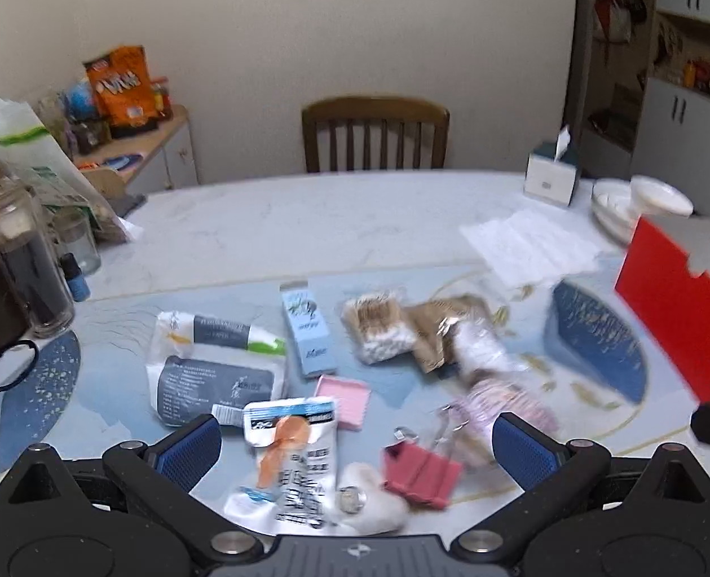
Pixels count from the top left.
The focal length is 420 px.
Taking depth into account, the surface at [270, 135] and the pink binder clip at [421, 471] are 1.219m apart.
Taking depth into account, the surface at [596, 472] and the white sachet at [294, 448] are 0.233m apart.
Taking depth into account, the grey-and-white pouch at [215, 364] and the light blue box at [305, 327] are 0.085m apart.
Taking depth into account, the surface at [689, 148] and the surface at [466, 150] are 1.574m apart.
Taking depth into account, the surface at [611, 115] and the surface at [44, 315] are 3.206m apart.
The pink binder clip at [421, 471] is at a depth of 0.253m.
In the depth comparison of the surface at [611, 115] and the white sachet at [294, 448], the closer one is the white sachet at [294, 448].
